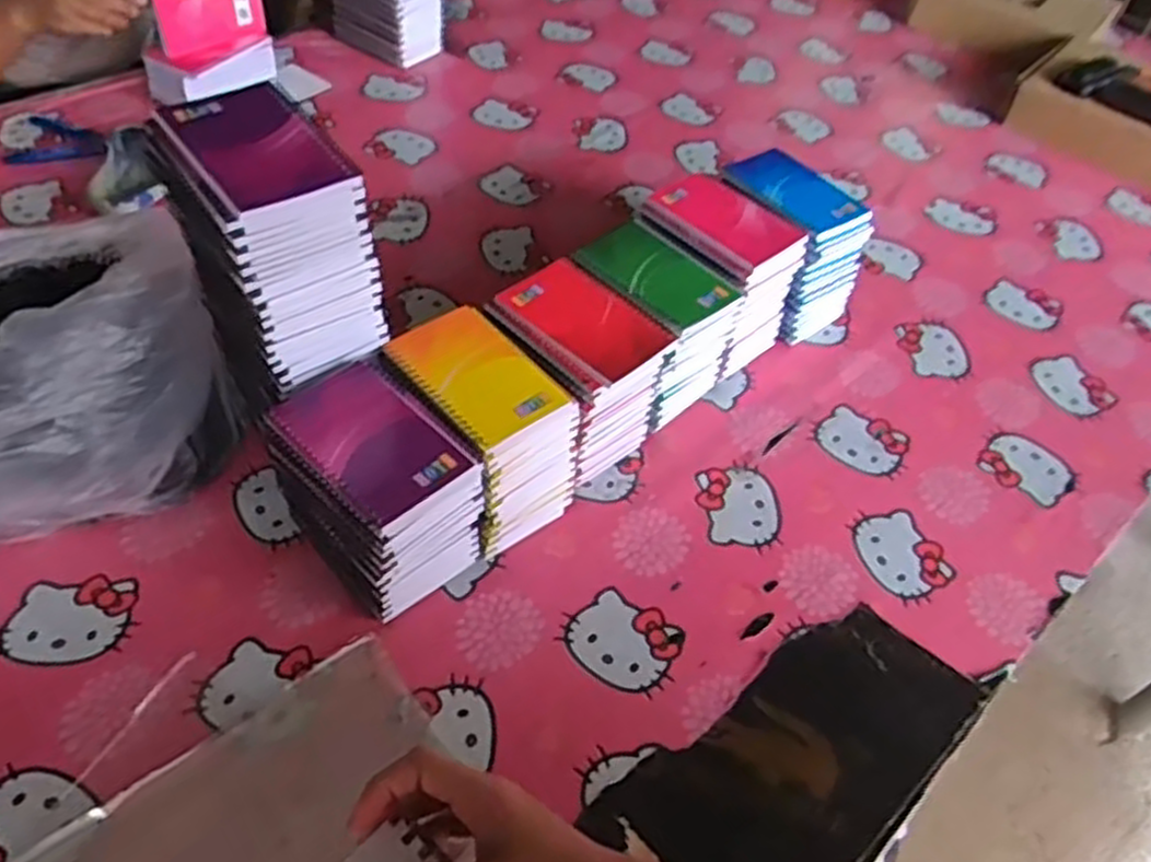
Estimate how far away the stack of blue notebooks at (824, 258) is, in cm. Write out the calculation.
Endpoints: (768, 149), (832, 324)
Physical size ≈ 19.0 cm
Size in pixels = √((832 - 768)² + (324 - 149)²) = 186 px
Focal length ≈ 860 px
Depth = focal length · physical size / size in pixels = 860 · 19.0 / 186 = 87.8 cm
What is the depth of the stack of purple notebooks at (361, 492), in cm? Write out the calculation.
Endpoints: (308, 383), (452, 578)
Physical size ≈ 17.9 cm
Size in pixels = √((452 - 308)² + (578 - 383)²) = 242 px
Depth = focal length · physical size / size in pixels = 860 · 17.9 / 242 = 63.6 cm
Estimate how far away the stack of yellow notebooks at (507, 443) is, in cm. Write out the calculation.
Endpoints: (447, 313), (550, 523)
Physical size ≈ 18.5 cm
Size in pixels = √((550 - 447)² + (523 - 313)²) = 234 px
Depth = focal length · physical size / size in pixels = 860 · 18.5 / 234 = 68.0 cm
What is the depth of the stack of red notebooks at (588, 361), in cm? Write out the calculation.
Endpoints: (547, 264), (641, 444)
Physical size ≈ 17.2 cm
Size in pixels = √((641 - 547)² + (444 - 264)²) = 203 px
Depth = focal length · physical size / size in pixels = 860 · 17.2 / 203 = 72.9 cm
